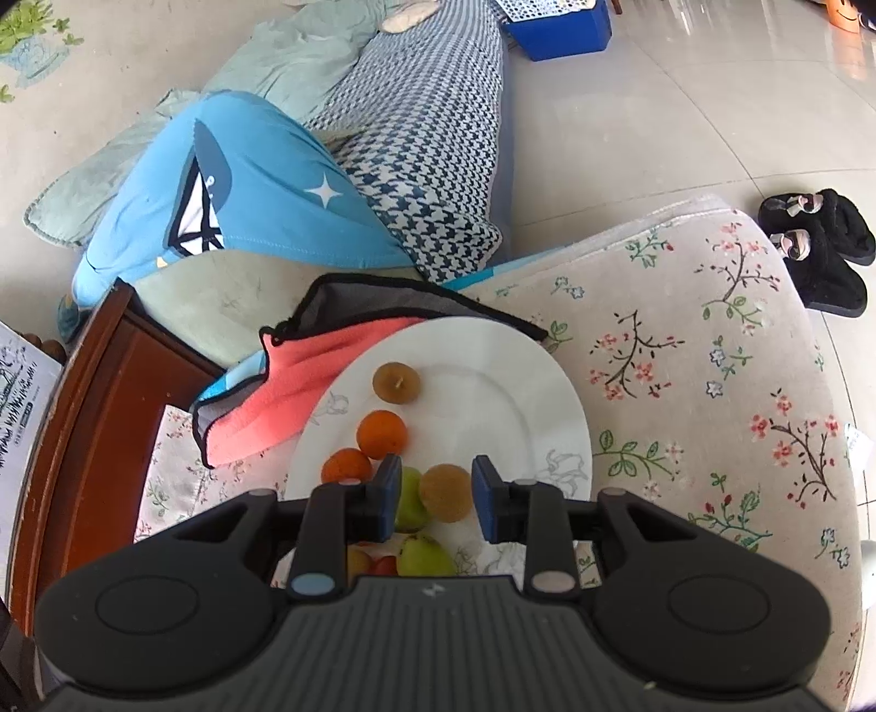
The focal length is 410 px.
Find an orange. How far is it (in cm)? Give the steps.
Position in the image: (381, 434)
Edge pixels: (356, 441), (406, 427)
Apparent size = sqrt((406 - 356)^2 + (441 - 427)^2) = 52 px
Actual size ≈ 3.0 cm
Depth = focal length * actual size / apparent size = 410 * 3.0 / 52 = 23.7 cm
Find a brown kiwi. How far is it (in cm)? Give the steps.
Position in the image: (397, 382)
Edge pixels: (372, 383), (420, 383)
Apparent size = 420 - 372 = 48 px
Actual size ≈ 2.9 cm
Depth = focal length * actual size / apparent size = 410 * 2.9 / 48 = 24.8 cm
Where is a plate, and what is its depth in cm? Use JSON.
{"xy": [494, 394], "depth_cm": 22.5}
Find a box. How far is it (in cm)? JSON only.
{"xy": [564, 33], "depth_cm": 104.5}
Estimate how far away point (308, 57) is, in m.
0.868
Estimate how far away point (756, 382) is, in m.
0.156
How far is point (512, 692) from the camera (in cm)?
3.5
